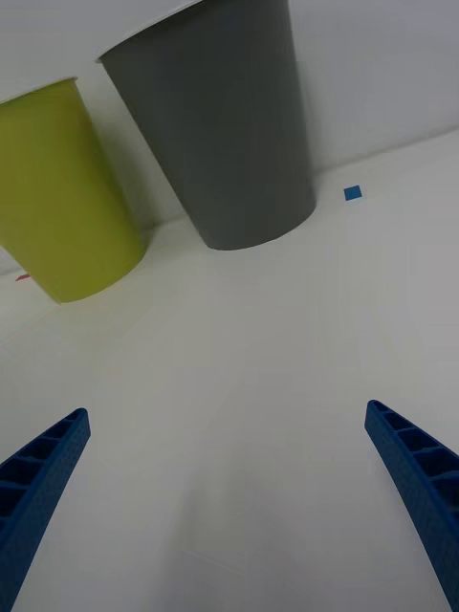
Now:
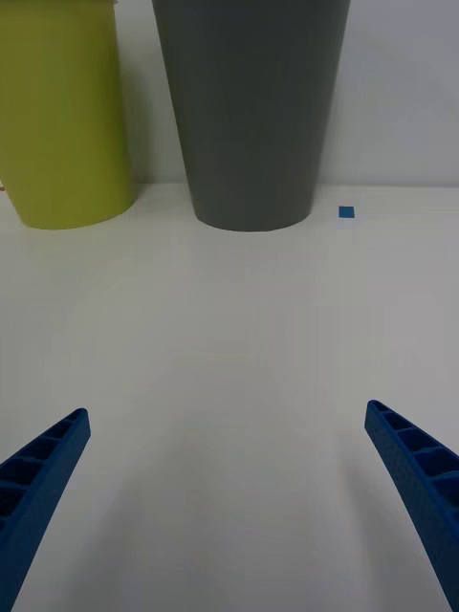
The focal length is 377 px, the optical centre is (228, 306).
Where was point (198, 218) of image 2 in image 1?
[208, 246]
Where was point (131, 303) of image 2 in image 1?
[160, 350]
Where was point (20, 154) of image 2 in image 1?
[32, 241]
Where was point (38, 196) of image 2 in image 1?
[59, 273]
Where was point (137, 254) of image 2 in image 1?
[158, 300]
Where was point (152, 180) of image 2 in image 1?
[159, 222]
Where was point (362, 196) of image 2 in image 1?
[366, 170]
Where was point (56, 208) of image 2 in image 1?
[77, 279]
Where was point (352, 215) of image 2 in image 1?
[359, 194]
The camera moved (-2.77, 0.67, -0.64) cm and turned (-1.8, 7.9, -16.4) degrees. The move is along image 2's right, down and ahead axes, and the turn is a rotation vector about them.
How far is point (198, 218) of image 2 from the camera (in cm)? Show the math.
Match in image 1: (208, 246)
Lens distortion: small
With the camera's turn undone = (208, 246) rotated by (1.8, -7.9, 16.4) degrees = (176, 222)
Parallax in x = 176 − 198 = -22 px
Pixels from centre = 176 − 228 = -52 px
Depth = (focal length × move right − pixels from centre × move ahead) ÷ parallax = (377 × (-2.77) − (-52) × (-0.64)) ÷ (-22) = (-1044.29 − 33.28) ÷ (-22) = -1077.57 ÷ (-22) = 49.0 cm
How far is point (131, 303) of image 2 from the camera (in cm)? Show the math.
Match in image 1: (160, 350)
Lens distortion: small
With the camera's turn undone = (160, 350) rotated by (1.8, -7.9, 16.4) degrees = (97, 310)
Parallax in x = 97 − 131 = -34 px
Pixels from centre = 97 − 228 = -131 px
Depth = (focal length × move right − pixels from centre × move ahead) ÷ parallax = (377 × (-2.77) − (-131) × (-0.64)) ÷ (-34) = (-1044.29 − 83.84) ÷ (-34) = -1128.13 ÷ (-34) = 33.2 cm
